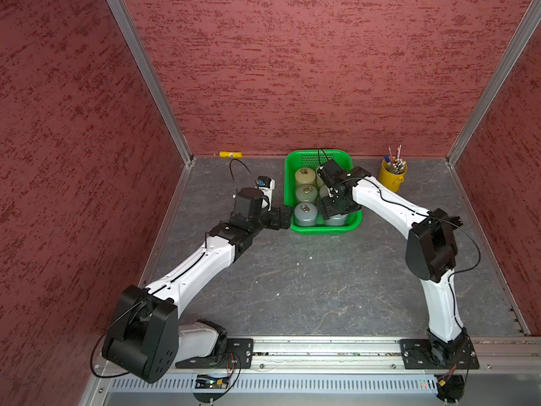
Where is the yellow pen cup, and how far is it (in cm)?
(394, 181), 105.1 cm
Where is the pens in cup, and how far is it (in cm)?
(396, 165), 97.6 cm
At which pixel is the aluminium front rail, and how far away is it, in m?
(293, 353), 0.768 m
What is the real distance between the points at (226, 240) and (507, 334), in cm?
83.4
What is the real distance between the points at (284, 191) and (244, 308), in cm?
39.7
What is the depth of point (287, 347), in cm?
77.0
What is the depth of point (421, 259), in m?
0.543
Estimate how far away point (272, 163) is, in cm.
121.6
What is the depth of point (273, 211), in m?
0.762
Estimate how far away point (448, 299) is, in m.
0.603
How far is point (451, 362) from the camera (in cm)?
69.2
